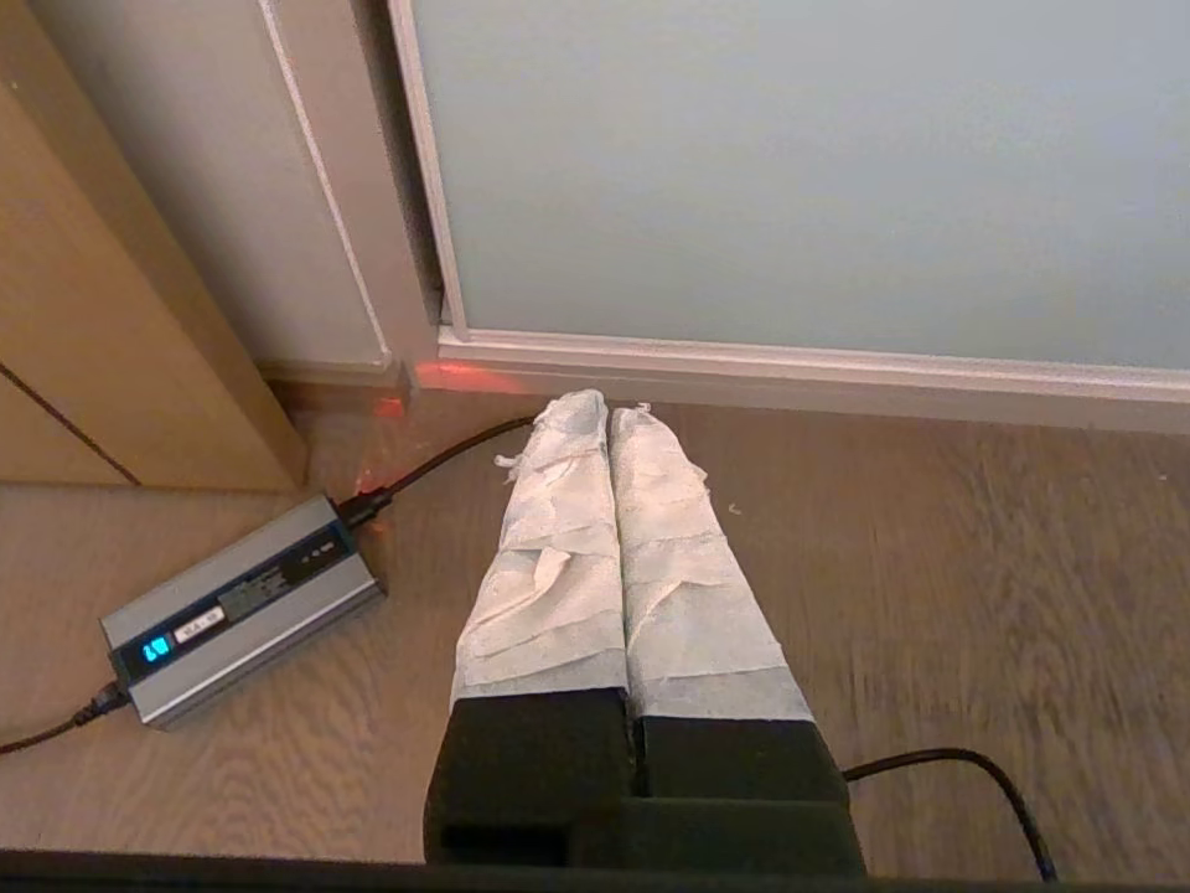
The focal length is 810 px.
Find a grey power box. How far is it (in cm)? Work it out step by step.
Position in the image: (286, 581)
Edges: (120, 680), (354, 540)
Apparent size = √((354 - 120)² + (680 - 540)²) = 273 px
Physical size ≈ 21.3 cm
Distance from the camera = focal length × physical size / apparent size = 810 × 21.3 / 273 = 63.2 cm
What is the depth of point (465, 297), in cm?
69.8
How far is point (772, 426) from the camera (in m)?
0.780
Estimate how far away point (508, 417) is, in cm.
79.1
